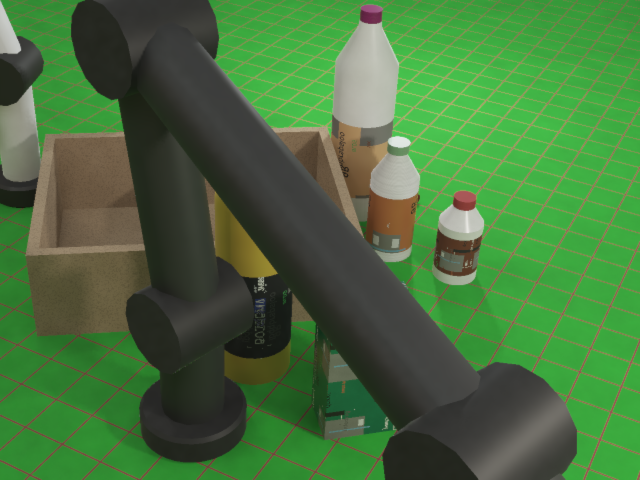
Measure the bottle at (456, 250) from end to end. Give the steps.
Real size ≈ 13.0 cm
Endpoints: (452, 284), (465, 191)
Size in the image = √((465 - 452)² + (284 - 191)²) = 94 px
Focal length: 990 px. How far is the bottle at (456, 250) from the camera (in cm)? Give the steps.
Depth = focal length · real size / size in the image = 990 · 13.0 / 94 = 136.9 cm
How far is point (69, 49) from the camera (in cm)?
193.1
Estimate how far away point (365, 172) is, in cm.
141.8
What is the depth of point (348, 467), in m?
1.059
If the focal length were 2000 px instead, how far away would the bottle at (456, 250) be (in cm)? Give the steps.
Depth = focal length · real size / size in the image = 2000 · 13.0 / 94 = 276.6 cm
